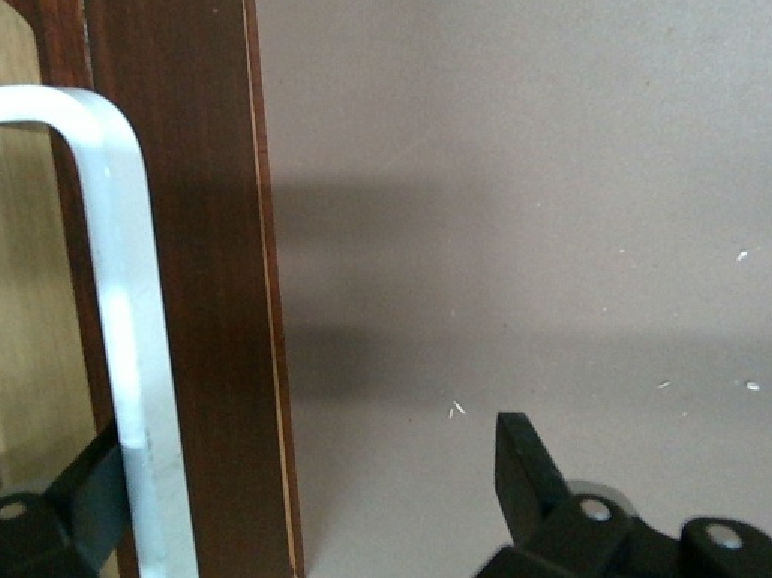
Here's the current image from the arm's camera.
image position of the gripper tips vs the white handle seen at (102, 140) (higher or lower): lower
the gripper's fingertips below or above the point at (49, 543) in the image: above
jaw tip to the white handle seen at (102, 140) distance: 10.1 centimeters
